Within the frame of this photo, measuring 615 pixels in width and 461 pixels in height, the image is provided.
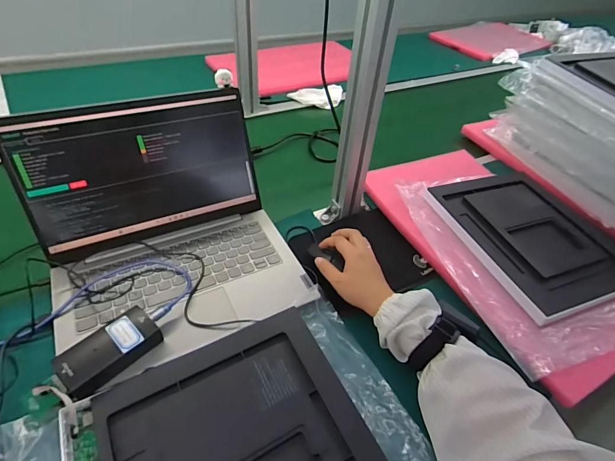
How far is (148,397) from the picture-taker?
415 millimetres

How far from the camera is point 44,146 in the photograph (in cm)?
50.2

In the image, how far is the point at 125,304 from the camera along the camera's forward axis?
0.508 m

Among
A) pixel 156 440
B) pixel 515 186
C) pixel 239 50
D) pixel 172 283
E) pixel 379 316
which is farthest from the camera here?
pixel 239 50

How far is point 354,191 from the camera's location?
0.641 meters

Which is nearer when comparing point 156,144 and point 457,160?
point 156,144

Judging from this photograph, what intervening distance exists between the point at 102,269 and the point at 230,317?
207 millimetres

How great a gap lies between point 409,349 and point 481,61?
133.2 cm

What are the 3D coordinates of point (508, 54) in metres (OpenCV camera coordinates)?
(0.730, -0.638, 1.301)

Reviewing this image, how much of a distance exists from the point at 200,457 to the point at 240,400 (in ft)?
0.208

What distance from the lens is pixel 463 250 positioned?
1.965 feet

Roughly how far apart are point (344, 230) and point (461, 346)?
23.6 centimetres

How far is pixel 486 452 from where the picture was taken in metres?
0.357

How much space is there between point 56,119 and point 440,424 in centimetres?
60.2

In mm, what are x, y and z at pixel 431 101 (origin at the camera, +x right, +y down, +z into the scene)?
(356, -372, 1044)

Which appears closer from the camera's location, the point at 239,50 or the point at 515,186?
the point at 515,186

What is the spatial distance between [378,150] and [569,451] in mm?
1005

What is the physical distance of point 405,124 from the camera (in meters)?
1.123

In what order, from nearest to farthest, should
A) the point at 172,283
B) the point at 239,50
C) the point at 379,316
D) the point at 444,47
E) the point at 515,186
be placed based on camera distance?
the point at 379,316 → the point at 172,283 → the point at 515,186 → the point at 239,50 → the point at 444,47

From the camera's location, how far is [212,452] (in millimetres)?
377

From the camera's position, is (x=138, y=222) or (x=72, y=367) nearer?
(x=72, y=367)

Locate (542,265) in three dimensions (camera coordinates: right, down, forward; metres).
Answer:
(0.368, 0.055, 0.559)

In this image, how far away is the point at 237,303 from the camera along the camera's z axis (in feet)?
1.697
